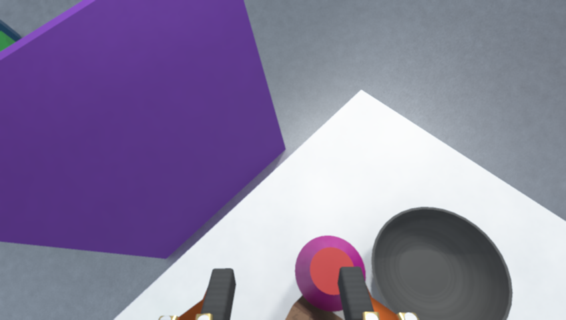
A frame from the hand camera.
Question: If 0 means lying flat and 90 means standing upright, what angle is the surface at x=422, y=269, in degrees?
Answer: 0°.

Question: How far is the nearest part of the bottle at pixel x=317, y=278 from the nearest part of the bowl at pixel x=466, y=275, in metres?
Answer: 0.020m.

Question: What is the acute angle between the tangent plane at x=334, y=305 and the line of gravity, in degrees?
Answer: 26°.

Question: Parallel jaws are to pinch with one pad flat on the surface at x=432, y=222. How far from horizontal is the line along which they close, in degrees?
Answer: 36°.

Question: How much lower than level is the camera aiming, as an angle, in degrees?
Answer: 64°.

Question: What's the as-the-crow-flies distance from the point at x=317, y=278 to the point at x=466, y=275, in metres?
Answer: 0.256m.

